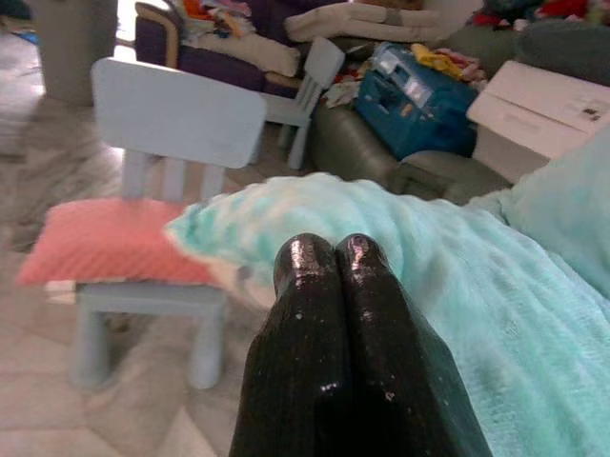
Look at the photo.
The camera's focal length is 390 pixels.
The estimated depth of the spot at pixel x=508, y=229 from the camera is 16.8 centimeters.
The spot at pixel x=149, y=250 is at a depth of 72.5 centimeters.
The picture puts the spot at pixel x=208, y=232 at a depth of 15.1 centimeters.
Measured from the camera, the spot at pixel x=120, y=339 is 93.3 centimeters away.
The distance of the spot at pixel x=208, y=232 from the spot at pixel x=149, y=250 is about 63.2 centimeters.
distance from the spot at pixel x=508, y=229 to the spot at pixel x=555, y=233 is roughly 3.1 centimeters
The spot at pixel x=460, y=338 and the spot at pixel x=120, y=339 are 99.3 centimeters apart.
Out of the spot at pixel x=555, y=233 and the spot at pixel x=566, y=315, closest to the camera is the spot at pixel x=566, y=315.
